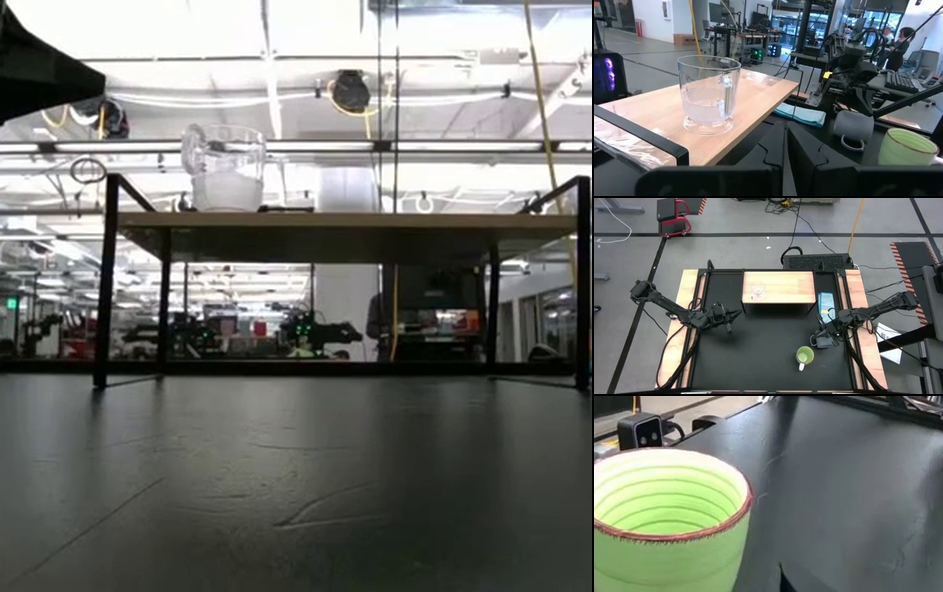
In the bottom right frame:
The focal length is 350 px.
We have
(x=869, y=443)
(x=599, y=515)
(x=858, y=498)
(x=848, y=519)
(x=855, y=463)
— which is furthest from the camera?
(x=869, y=443)

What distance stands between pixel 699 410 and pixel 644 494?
9.995ft

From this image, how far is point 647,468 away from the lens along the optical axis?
0.198 m

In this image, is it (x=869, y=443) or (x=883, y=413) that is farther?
(x=883, y=413)

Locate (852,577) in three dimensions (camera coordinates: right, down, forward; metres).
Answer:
(0.069, 0.070, 0.289)

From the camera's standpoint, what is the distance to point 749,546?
30.6 centimetres

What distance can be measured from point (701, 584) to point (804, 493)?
0.824 feet

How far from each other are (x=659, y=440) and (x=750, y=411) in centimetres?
23.0

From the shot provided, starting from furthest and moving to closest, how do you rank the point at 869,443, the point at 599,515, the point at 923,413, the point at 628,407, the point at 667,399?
1. the point at 667,399
2. the point at 628,407
3. the point at 923,413
4. the point at 869,443
5. the point at 599,515

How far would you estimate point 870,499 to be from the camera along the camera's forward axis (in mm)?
402

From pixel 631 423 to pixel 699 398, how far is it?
3094 mm

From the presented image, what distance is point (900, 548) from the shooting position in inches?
12.97

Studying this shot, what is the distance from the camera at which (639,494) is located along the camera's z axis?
0.198 metres

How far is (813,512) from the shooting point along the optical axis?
1.196 feet

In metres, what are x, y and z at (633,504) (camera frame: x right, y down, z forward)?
(-0.079, 0.006, 0.197)

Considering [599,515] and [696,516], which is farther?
[696,516]

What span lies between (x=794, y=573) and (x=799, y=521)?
0.257 metres

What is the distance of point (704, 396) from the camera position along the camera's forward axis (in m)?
3.382

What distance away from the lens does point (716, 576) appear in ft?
0.538

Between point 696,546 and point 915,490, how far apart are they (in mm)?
360

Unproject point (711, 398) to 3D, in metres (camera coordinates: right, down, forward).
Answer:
(-0.556, -0.919, 3.342)

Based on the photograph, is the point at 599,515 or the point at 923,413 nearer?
the point at 599,515

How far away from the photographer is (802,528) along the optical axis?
33.8 centimetres
